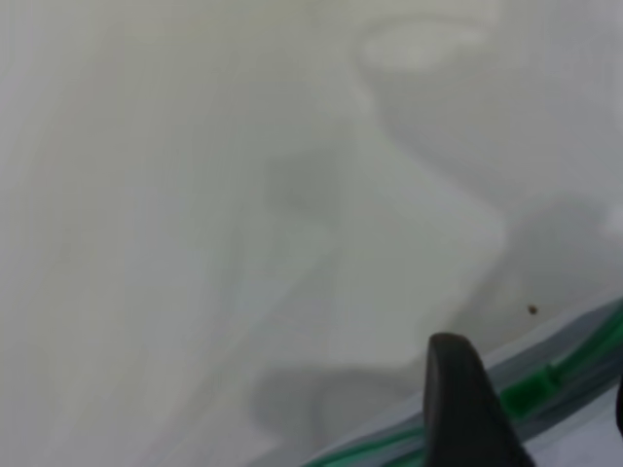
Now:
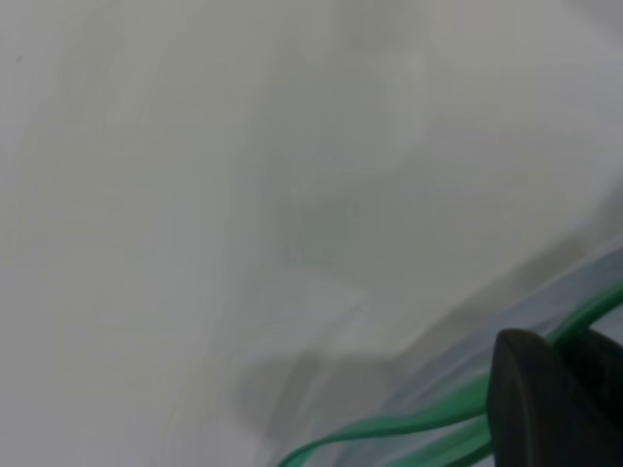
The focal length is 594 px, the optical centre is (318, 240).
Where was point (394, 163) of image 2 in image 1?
[277, 310]
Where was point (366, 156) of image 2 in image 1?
[253, 306]
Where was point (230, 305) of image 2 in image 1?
[154, 450]
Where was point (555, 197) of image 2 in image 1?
[407, 321]
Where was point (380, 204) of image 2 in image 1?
[269, 346]
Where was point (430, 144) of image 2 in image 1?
[304, 290]
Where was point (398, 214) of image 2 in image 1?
[285, 352]
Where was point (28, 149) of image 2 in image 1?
out of view
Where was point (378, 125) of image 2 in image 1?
[260, 280]
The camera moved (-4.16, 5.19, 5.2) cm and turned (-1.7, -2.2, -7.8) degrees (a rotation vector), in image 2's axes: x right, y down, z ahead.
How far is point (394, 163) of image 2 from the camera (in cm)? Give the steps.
Same point in image 1: (277, 310)
Lens distortion: small
With the camera's turn undone = (277, 310) rotated by (1.7, 2.2, 7.8) degrees = (292, 287)
Disparity in y = 287 - 163 = 124 px
Pixels from centre = 287 - 240 = 47 px
Depth = (focal length * move down - pixels from centre * move ahead) / disparity = (594 * 5.19 - 47 * 5.2) / 124 = (3082.86 - 244.4) / 124 = 2838.46 / 124 = 22.9 cm
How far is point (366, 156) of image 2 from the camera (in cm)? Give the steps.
Same point in image 1: (253, 306)
Lens distortion: small
With the camera's turn undone = (253, 306) rotated by (1.7, 2.2, 7.8) degrees = (269, 280)
Disparity in y = 280 - 156 = 124 px
Pixels from centre = 280 - 240 = 40 px
Depth = (focal length * move down - pixels from centre * move ahead) / disparity = (594 * 5.19 - 40 * 5.2) / 124 = (3082.86 - 208) / 124 = 2874.86 / 124 = 23.2 cm
